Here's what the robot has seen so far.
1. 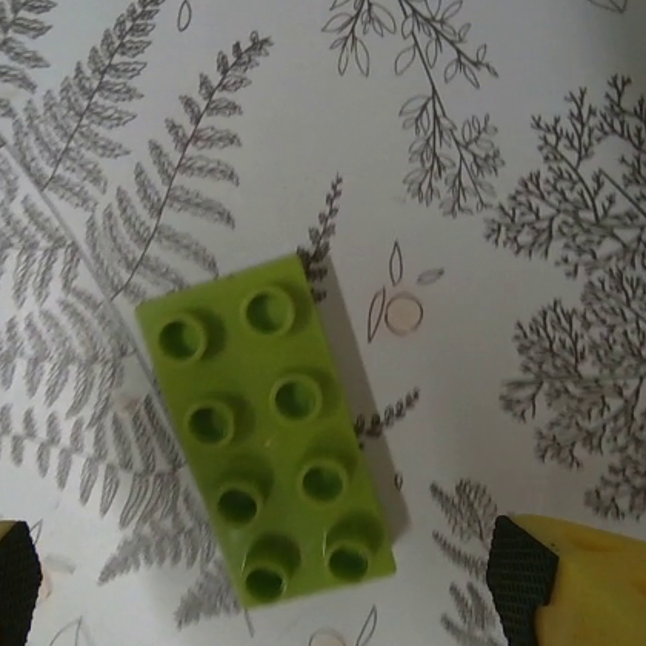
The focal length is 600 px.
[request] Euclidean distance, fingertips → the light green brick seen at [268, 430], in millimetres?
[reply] 23 millimeters
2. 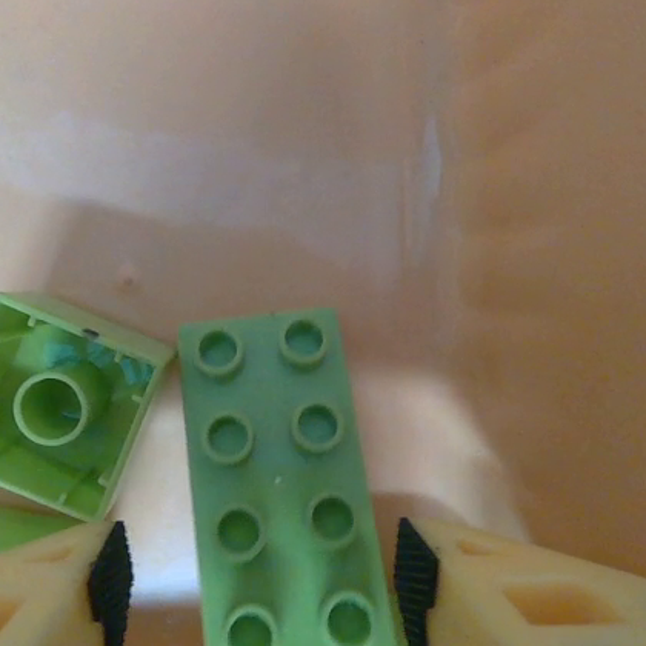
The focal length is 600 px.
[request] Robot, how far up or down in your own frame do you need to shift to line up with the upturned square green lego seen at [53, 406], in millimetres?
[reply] Up by 8 millimeters
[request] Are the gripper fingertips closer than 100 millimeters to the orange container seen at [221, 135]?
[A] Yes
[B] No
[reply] [A]
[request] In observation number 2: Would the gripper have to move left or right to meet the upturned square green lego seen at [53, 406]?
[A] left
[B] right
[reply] [A]
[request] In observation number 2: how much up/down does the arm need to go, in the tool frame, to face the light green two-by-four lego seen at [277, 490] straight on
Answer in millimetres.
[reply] Up by 2 millimeters
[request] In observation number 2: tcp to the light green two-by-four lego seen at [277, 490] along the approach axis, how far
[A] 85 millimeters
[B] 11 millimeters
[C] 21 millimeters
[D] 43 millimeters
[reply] [B]
